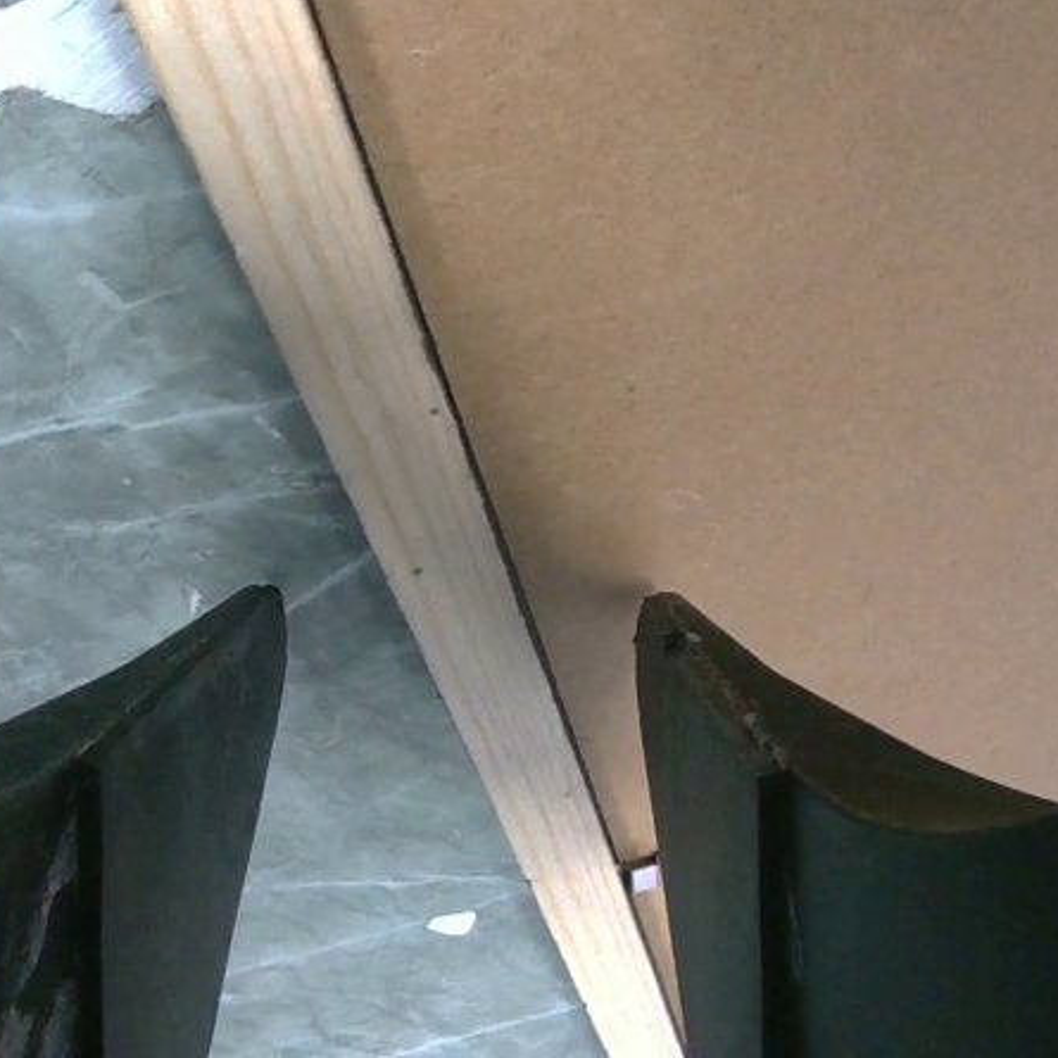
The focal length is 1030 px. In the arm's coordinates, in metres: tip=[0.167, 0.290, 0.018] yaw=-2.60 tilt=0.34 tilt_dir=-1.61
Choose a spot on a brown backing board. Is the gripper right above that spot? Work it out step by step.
Brown backing board: pixel (945, 227)
Spot straight below the gripper: (459, 612)
Offset right in the picture ≈ 0.062 m
Offset up in the picture ≈ 0.053 m
Picture right, in the arm's axes = (cos(yaw), sin(yaw)) = (cos(-2.60), sin(-2.60)) = (-0.857, -0.516)
Picture up, in the arm's axes = (-sin(yaw), cos(yaw)) = (0.516, -0.857)
Move = offset right × picture right + offset up × picture up = 0.062 × (-0.857, -0.516) + 0.053 × (0.516, -0.857) = (-0.026, -0.077) m
New position = tip + move = (0.167, 0.290) + (-0.026, -0.077) = (0.141, 0.213) m
Distance to move = √((-0.026)² + (-0.077)²) = 0.081 m
Lined up (within 0.02 m)? 0.081 ≥ 0.02, so no
